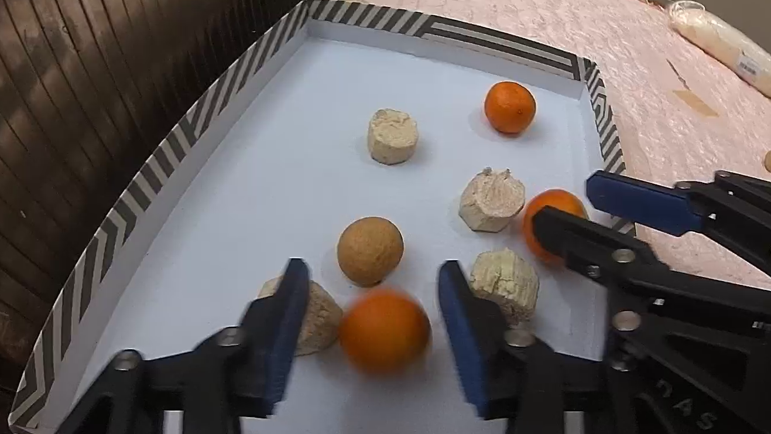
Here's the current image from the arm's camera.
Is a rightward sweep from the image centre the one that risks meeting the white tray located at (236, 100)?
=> no
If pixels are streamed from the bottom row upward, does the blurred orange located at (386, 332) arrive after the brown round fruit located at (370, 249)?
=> no
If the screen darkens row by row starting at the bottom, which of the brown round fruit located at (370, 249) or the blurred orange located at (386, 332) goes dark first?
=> the blurred orange
